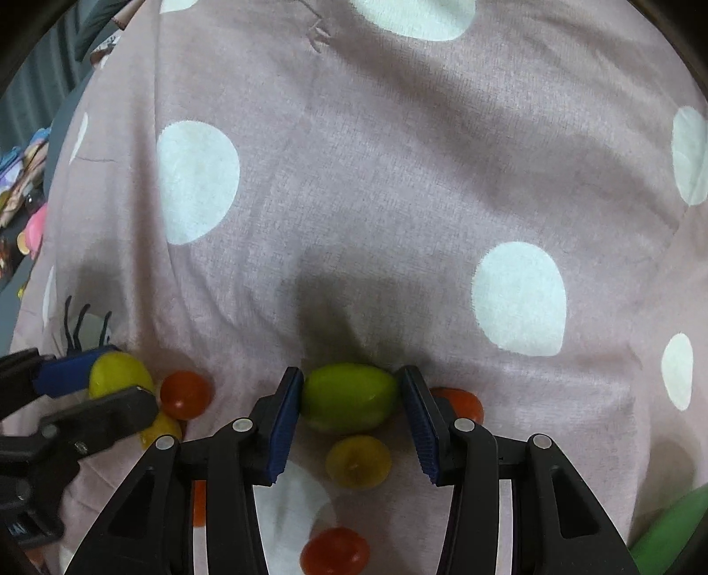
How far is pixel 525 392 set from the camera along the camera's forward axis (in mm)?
100

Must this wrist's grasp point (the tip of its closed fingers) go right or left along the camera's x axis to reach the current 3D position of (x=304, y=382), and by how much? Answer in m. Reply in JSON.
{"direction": "left", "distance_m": 0.022}

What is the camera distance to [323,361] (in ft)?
0.40

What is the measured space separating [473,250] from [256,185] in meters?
0.12

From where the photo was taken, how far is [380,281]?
0.12 m

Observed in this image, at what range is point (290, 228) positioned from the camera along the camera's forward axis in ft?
0.41

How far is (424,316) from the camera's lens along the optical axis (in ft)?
0.38

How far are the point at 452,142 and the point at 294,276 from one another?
100 mm

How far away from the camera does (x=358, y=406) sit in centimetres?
10.1

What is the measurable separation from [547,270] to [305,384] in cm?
14.2

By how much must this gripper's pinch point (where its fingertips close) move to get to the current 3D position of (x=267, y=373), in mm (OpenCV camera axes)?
(-46, 1, 6)

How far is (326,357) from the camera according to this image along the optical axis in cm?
12.2

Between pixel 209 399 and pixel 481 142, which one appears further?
pixel 209 399

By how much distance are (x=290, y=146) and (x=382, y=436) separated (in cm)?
15.0

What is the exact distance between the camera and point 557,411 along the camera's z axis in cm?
9.4

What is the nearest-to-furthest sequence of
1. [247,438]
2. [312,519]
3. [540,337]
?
1. [247,438]
2. [312,519]
3. [540,337]

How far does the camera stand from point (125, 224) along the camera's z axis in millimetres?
116

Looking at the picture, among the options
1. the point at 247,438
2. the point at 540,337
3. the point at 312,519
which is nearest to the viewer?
the point at 247,438

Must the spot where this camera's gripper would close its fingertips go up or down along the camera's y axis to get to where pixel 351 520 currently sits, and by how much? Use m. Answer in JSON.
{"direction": "down", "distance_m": 0.060}

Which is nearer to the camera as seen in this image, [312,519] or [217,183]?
[312,519]

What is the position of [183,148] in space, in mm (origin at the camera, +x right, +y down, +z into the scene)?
(-92, -84, 110)

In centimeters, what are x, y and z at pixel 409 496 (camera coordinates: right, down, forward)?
(2.5, 8.6, 9.7)

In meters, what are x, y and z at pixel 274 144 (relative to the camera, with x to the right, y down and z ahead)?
(-0.041, -0.083, 0.122)

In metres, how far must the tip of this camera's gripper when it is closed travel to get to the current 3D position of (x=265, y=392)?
0.05

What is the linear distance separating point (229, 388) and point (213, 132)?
142 mm

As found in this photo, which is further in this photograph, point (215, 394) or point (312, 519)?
point (215, 394)
